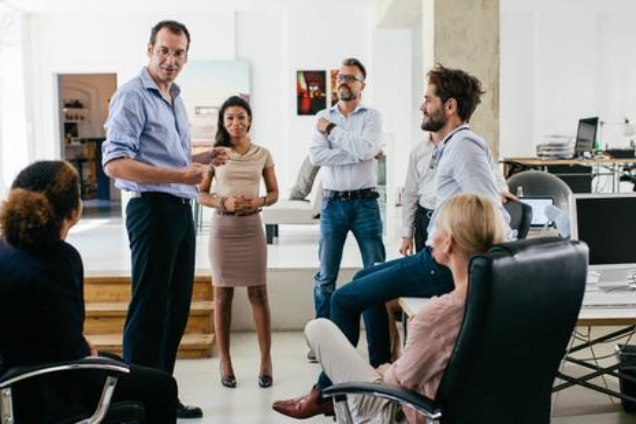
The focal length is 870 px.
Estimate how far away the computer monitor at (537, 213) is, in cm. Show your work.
Endpoints: (519, 200), (553, 200)
Real size ≈ 21.0 cm
Size in pixels = 553 - 519 = 34 px
Distance from the camera = focal length * real size / size in pixels = 870 * 21.0 / 34 = 537.4 cm
